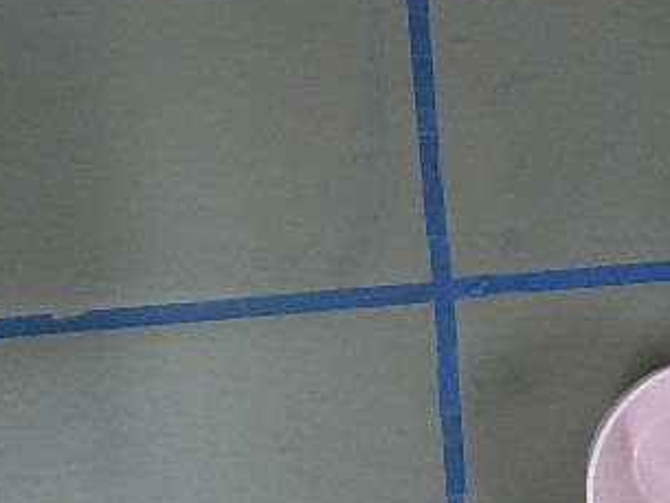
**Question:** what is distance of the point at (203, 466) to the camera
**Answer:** I'd say 503 millimetres.

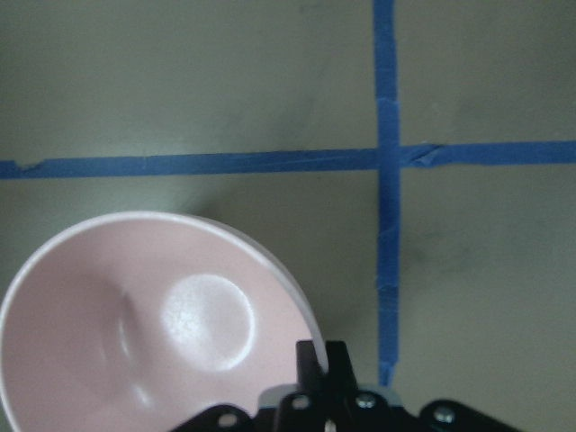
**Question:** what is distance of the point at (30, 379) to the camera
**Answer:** I'd say 147 millimetres.

